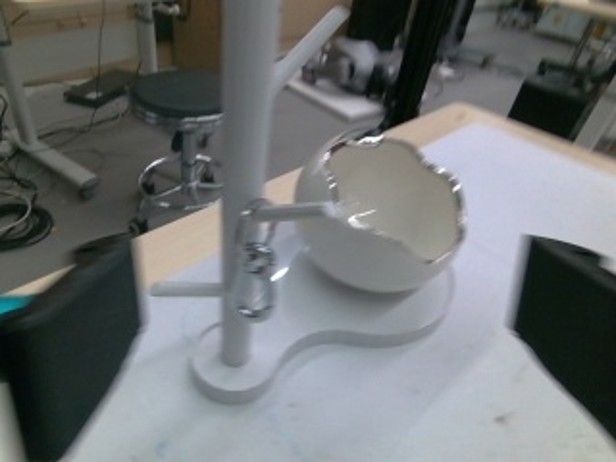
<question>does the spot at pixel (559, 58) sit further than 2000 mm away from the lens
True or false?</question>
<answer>true</answer>
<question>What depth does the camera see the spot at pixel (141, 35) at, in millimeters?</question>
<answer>1706 mm</answer>
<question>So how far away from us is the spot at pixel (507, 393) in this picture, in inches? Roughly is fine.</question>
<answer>12 in</answer>
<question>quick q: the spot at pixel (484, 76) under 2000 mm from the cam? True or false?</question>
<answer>false</answer>
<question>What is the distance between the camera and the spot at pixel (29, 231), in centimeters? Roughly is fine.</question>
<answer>120 cm</answer>
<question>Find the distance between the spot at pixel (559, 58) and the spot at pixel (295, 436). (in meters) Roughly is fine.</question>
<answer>4.80 m</answer>
